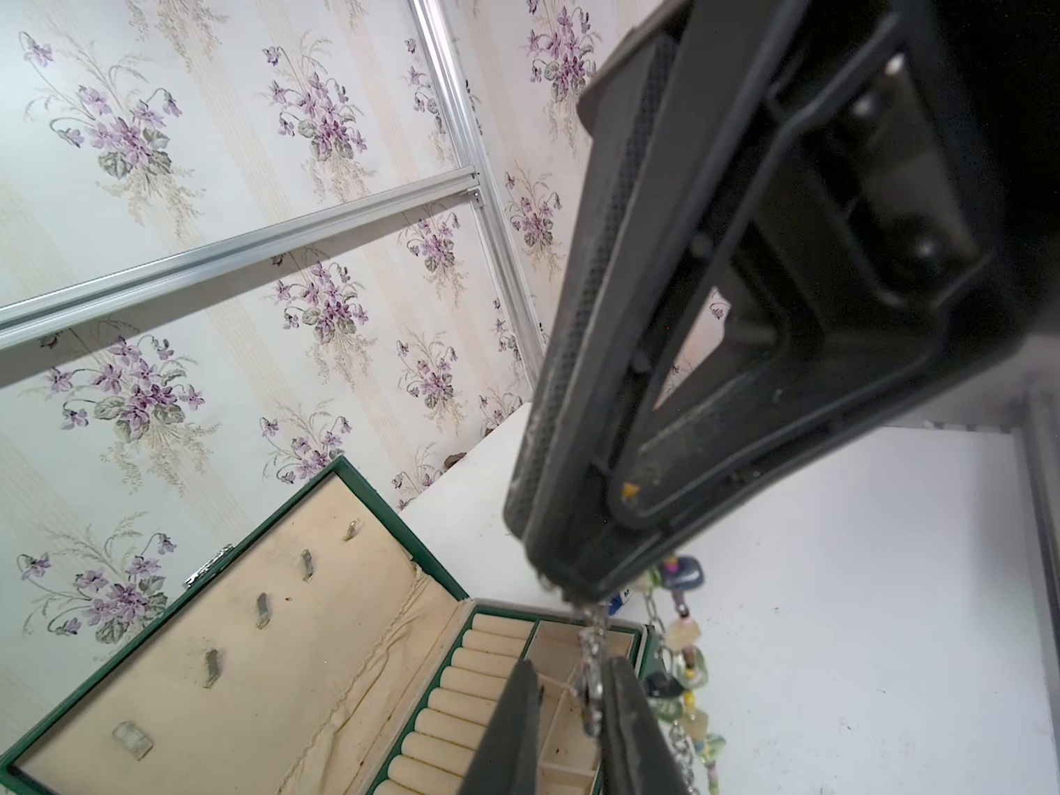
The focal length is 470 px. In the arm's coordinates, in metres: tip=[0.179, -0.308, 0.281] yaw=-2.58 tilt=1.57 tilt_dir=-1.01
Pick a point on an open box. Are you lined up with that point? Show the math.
Open box: pixel (236, 688)
Where the gripper would land, going straight down: (572, 678)
Gap right in the image ≈ -0.260 m
Gap up in the image ≈ 0.134 m, ignoring height (the point only appears below the landing spot because of the viewpoint)
Image right, in the arm's axes = (cos(yaw), sin(yaw)) = (cos(-2.58), sin(-2.58)) = (-0.846, -0.533)
Image up, in the arm's axes = (-sin(yaw), cos(yaw)) = (0.533, -0.846)
Move = gap right × image right + gap up × image up = -0.260 × (-0.846, -0.533) + 0.134 × (0.533, -0.846) = (0.291, 0.025) m
New position = tip + move = (0.179, -0.308) + (0.291, 0.025) = (0.470, -0.283) m
Length of the move = √(0.291² + 0.025²) = 0.292 m
Lined up (within 0.02 m)? 0.292 ≥ 0.02, so no
